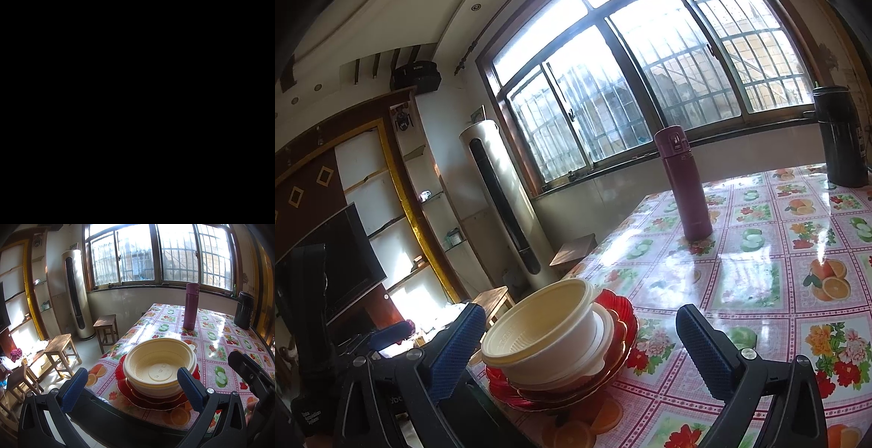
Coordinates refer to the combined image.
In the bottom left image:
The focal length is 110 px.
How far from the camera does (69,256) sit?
112.5cm

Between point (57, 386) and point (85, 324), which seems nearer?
point (57, 386)

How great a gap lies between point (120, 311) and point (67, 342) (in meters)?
1.02

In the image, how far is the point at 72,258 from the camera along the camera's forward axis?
1167 mm

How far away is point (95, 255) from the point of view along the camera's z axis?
1.56 m

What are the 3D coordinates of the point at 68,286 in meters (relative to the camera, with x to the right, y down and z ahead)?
(-1.058, -0.838, 1.398)

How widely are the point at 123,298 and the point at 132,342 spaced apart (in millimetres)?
1401

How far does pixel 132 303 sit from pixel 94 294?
775 mm

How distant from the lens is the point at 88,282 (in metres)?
1.74

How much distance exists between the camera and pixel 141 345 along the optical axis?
260mm

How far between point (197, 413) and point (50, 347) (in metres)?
1.36

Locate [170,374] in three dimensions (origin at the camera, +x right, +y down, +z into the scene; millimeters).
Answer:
(82, 81, 209)

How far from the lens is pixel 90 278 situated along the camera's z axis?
1737 millimetres

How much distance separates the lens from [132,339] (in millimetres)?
419

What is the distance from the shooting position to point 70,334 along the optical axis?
116.9 cm

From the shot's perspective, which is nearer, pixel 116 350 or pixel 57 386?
pixel 116 350

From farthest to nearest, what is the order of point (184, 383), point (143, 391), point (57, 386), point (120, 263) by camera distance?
point (120, 263) > point (57, 386) > point (143, 391) > point (184, 383)
